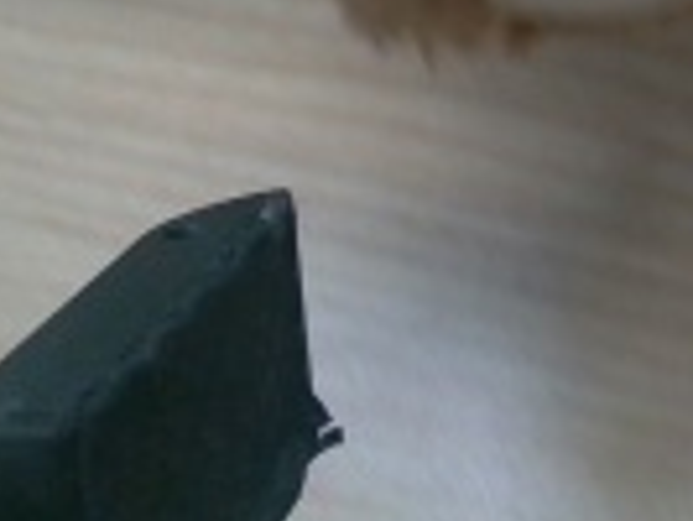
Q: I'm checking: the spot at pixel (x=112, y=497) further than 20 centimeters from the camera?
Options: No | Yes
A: No
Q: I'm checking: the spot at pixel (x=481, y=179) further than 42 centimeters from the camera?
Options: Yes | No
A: No
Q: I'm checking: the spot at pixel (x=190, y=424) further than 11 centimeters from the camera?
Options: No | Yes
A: No
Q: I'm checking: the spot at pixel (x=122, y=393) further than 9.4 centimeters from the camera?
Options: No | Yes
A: No
